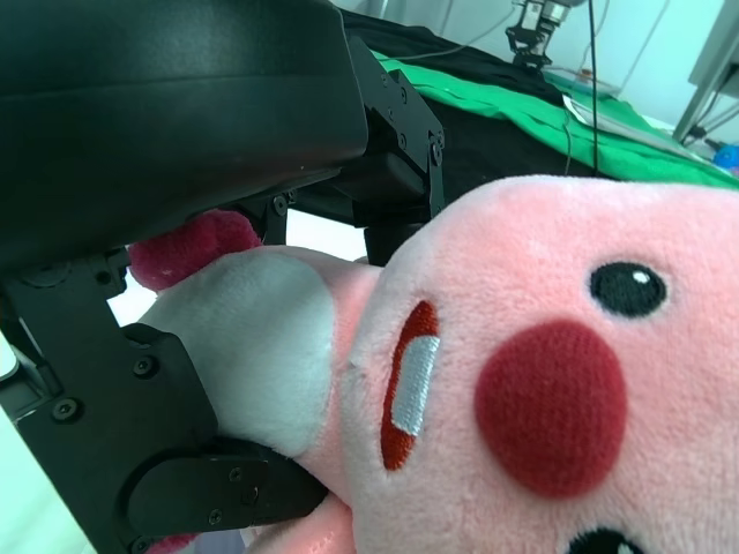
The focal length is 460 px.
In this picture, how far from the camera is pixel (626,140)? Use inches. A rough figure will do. approx. 32 inches
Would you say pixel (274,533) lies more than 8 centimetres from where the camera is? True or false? true
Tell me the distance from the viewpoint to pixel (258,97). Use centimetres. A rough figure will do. approx. 7 centimetres
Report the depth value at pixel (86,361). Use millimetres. approx. 71 millimetres
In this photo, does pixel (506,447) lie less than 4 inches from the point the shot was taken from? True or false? true
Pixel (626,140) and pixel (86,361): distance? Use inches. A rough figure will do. approx. 36 inches
